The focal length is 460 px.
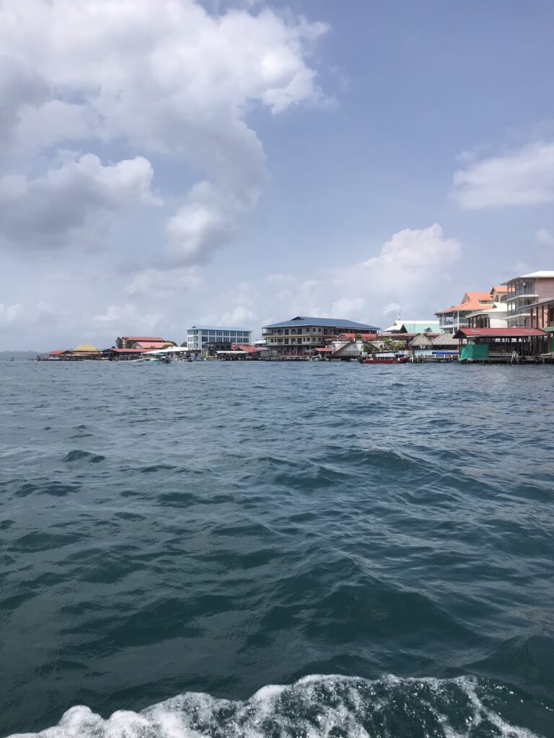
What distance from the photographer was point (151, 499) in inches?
289

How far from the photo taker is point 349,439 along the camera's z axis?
12.6m

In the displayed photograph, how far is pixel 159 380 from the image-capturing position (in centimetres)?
4325

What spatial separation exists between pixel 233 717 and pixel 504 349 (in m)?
60.6

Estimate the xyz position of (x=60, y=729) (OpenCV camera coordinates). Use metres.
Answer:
(-1.37, 2.29, 2.89)

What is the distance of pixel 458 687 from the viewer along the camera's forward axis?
3191mm

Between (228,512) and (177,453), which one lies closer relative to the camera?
(228,512)

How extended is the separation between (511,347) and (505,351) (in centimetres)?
82

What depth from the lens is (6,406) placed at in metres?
21.6

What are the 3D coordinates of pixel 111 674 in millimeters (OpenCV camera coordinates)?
(-1215, 2248, 3350)

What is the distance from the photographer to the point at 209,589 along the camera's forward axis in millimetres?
4512

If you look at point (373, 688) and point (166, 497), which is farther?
point (166, 497)

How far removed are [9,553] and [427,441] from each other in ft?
32.4

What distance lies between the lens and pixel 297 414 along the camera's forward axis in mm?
17984

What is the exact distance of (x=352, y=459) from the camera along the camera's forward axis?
33.4 feet

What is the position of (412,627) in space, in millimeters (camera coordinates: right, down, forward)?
(1162, 2210, 3898)

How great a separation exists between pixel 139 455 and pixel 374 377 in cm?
3456

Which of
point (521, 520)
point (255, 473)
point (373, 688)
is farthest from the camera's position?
point (255, 473)

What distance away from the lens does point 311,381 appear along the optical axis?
38281 millimetres

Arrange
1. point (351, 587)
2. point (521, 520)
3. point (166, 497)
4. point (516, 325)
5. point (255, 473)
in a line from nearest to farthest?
point (351, 587) < point (521, 520) < point (166, 497) < point (255, 473) < point (516, 325)

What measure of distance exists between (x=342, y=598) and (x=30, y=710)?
8.56 ft

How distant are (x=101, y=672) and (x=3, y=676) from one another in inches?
27.1
